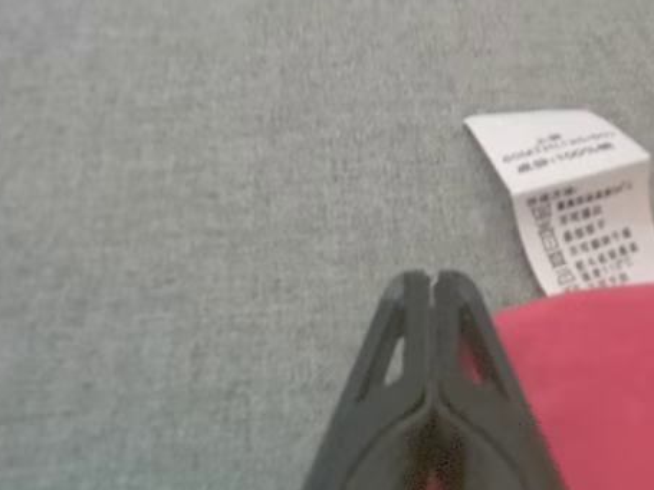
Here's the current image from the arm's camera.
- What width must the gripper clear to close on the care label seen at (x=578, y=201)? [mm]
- 26 mm
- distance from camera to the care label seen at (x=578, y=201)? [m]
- 0.127 m
